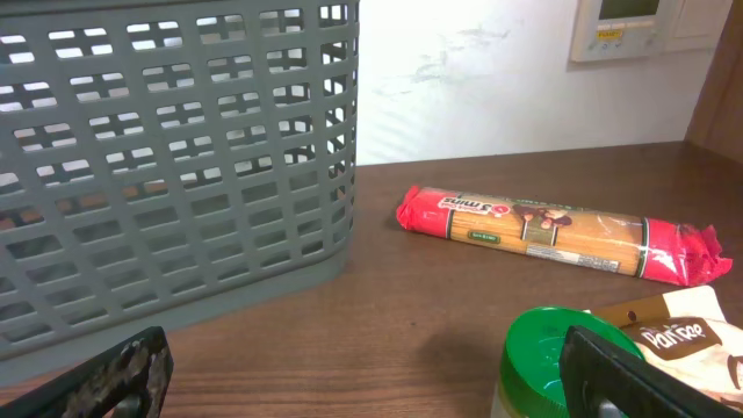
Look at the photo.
Panning which way, right or left, would be sensible if you want the red-ended pasta pack centred in the shot? Answer: right
If the camera were rotated 180 degrees about its viewing axis, would the red-ended pasta pack appear to the right of the gripper? Answer: no
Which direction, left or right, would you tug the green-lidded jar to get it nearer the middle of the image? Answer: left
Suppose a grasp at the current spot misses the green-lidded jar. Seen from the camera, which side of the empty grasp is the green-lidded jar on, left or right? Answer: right
First claim: the red-ended pasta pack is closer to the camera than the green-lidded jar. Second claim: the green-lidded jar is closer to the camera than the red-ended pasta pack. Which should be accepted, the first claim or the second claim? Answer: the second claim
If both were the same real size, which would look bigger in the photo: the red-ended pasta pack or the green-lidded jar? Answer: the green-lidded jar
